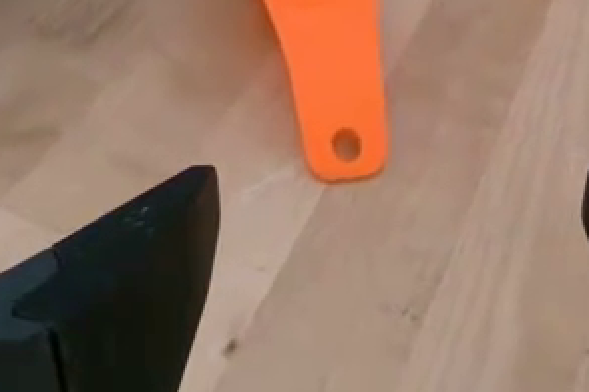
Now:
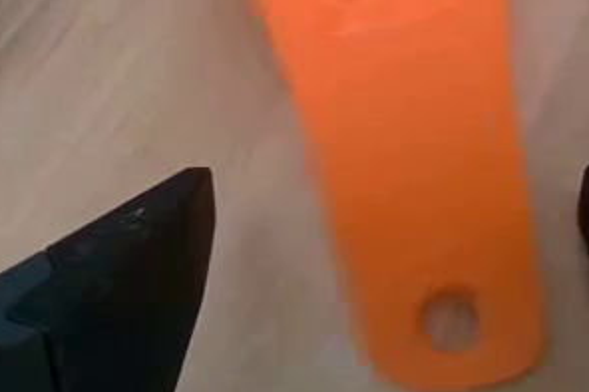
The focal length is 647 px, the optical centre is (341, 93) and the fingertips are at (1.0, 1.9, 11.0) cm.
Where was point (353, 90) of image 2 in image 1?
[306, 47]
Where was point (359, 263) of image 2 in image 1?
[305, 119]
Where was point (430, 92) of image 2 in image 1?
[343, 49]
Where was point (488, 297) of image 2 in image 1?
[363, 136]
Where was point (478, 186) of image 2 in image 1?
[362, 88]
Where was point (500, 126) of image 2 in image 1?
[374, 68]
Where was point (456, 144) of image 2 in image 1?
[354, 71]
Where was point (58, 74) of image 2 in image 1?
[130, 46]
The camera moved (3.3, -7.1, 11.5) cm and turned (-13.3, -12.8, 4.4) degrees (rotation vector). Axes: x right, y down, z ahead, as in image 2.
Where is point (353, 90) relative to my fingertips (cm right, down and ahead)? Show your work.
Match in image 1: (306, 47)
Lens distortion: small
With the camera's turn undone = (306, 47) rotated by (13.3, 12.8, -4.4) degrees = (444, -114)
Parallax in y = -114 - 90 = -204 px
Pixels from centre = -114 - 93 = -207 px
Depth = (focal length · move down - pixels from centre · move ahead) / parallax = (647 · (-7.1) - (-207) · 11.5) / (-204) = (-4593.7 - (-2380.5)) / (-204) = -2213.2 / (-204) = 10.8 cm
Right of the camera = (x - centre x) · depth / focal length = (353 - 341) · 10.8 / 647 = 0.2 cm
Down from the camera = (y - centre y) · depth / focal length = (90 - 93) · 10.8 / 647 = -0.1 cm
Offset = (right, down, depth) - fingertips = (0.2, -0.1, 10.8) - (1.0, 1.9, 11.0) = (-0.8, -2.0, -0.2) cm
Between the fingers? no
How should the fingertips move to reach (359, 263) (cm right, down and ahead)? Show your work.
Match in image 1: (305, 119)
Lens distortion: small
With the camera's turn undone = (305, 119) rotated by (13.3, 12.8, -4.4) degrees = (448, -37)
Parallax in y = -37 - 263 = -300 px
Pixels from centre = -37 - 93 = -130 px
Depth = (focal length · move down - pixels from centre · move ahead) / parallax = (647 · (-7.1) - (-130) · 11.5) / (-300) = (-4593.7 - (-1495)) / (-300) = -3098.7 / (-300) = 10.3 cm
Right of the camera = (x - centre x) · depth / focal length = (359 - 341) · 10.3 / 647 = 0.3 cm
Down from the camera = (y - centre y) · depth / focal length = (263 - 93) · 10.3 / 647 = 2.7 cm
Offset = (right, down, depth) - fingertips = (0.3, 2.7, 10.3) - (1.0, 1.9, 11.0) = (-0.7, 0.8, -0.7) cm
Between the fingers? yes
